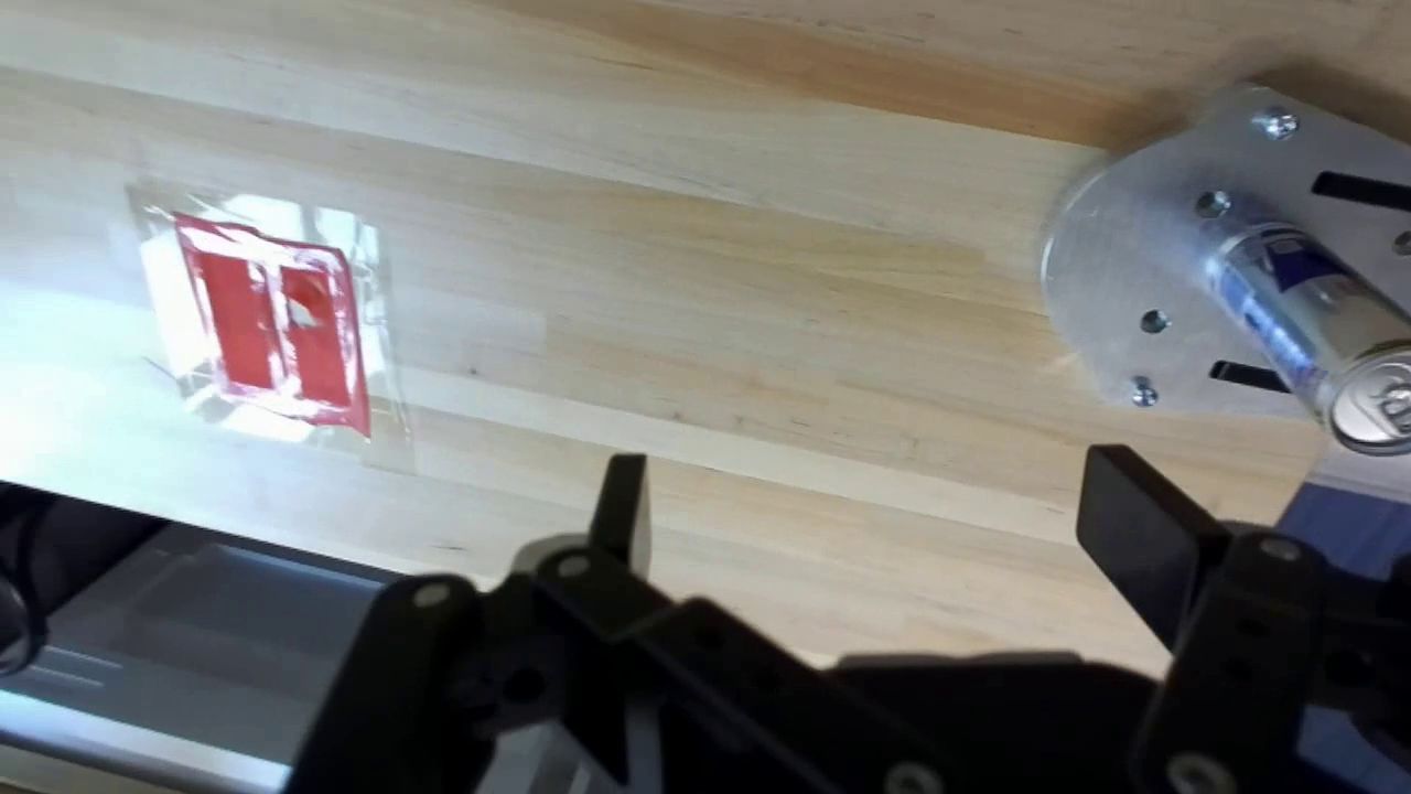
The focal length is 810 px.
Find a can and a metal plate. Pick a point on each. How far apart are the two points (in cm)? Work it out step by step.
Can: pixel (1325, 323), depth: about 33.5 cm
Metal plate: pixel (1119, 251), depth: about 44.6 cm
Offset in the image plane: about 5.8 cm
Depth offset = 44.6 - 33.5 = 11.1 cm
Straight-line distance = sqrt(offset in the image plane^2 + depth offset^2) = sqrt(5.8^2 + 11.1^2) = 12.5 cm
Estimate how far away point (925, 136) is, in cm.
45.0
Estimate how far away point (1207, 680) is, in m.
0.085
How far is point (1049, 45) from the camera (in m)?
0.415
